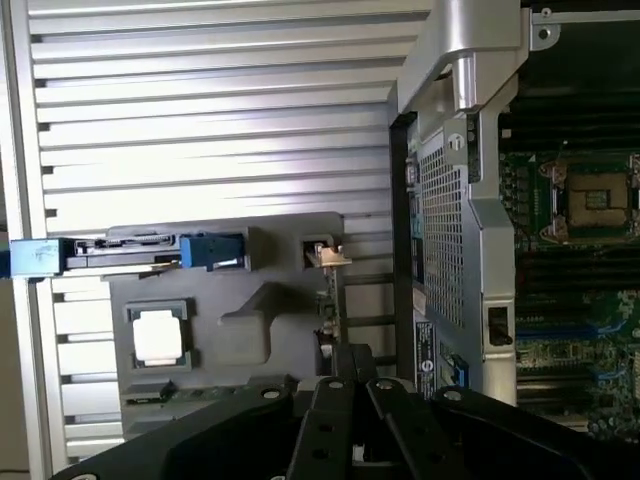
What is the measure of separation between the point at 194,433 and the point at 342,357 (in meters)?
0.06

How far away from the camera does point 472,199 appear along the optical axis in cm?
20.6

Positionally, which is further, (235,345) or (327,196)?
(327,196)

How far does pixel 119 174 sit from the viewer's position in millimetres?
356

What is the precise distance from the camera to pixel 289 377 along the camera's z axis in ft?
1.17

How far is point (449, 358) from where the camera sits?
25.1cm

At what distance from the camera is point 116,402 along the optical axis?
36.5cm

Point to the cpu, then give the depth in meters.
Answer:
(158, 335), 0.339 meters

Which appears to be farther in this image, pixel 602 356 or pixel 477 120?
pixel 602 356

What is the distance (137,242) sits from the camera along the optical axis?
207mm

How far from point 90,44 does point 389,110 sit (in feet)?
0.90

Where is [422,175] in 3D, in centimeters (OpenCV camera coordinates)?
(7.6, -5.1, 29.1)

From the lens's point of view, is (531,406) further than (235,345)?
Yes

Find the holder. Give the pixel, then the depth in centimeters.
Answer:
(250,331), 21.7 centimeters

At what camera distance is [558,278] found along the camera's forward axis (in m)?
0.35

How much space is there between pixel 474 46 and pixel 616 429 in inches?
14.47

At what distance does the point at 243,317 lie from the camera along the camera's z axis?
0.723ft

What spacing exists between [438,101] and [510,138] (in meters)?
0.11

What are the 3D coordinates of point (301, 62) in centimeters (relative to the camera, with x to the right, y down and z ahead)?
(-1.6, -16.2, 34.9)
